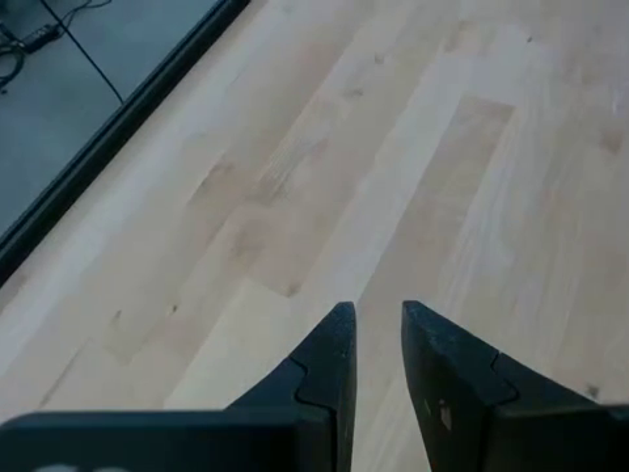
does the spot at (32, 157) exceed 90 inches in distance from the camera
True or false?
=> False
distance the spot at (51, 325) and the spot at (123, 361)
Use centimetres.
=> 8.0
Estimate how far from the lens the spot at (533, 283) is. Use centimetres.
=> 30.1
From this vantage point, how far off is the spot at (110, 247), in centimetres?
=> 39.1
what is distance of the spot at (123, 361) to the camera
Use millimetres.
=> 335
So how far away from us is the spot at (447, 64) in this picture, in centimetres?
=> 42.1
